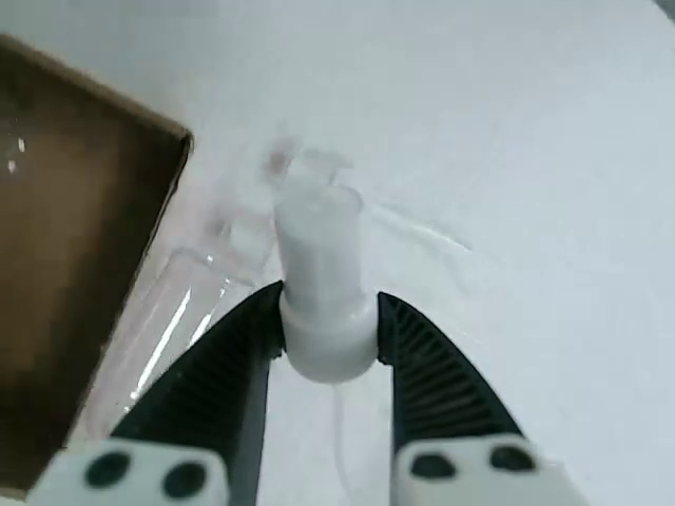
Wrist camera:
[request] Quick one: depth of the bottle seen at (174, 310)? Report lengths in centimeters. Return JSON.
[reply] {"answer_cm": 23.4}
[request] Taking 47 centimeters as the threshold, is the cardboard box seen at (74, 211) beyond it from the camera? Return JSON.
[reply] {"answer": false}
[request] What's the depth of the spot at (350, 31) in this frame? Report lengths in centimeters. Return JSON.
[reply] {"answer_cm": 24.7}
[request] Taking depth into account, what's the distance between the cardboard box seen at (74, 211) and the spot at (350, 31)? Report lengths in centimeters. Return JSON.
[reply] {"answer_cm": 16.2}
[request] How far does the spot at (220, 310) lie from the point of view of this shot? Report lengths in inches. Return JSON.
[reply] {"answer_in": 9.5}
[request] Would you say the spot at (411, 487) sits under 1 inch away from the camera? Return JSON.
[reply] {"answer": false}
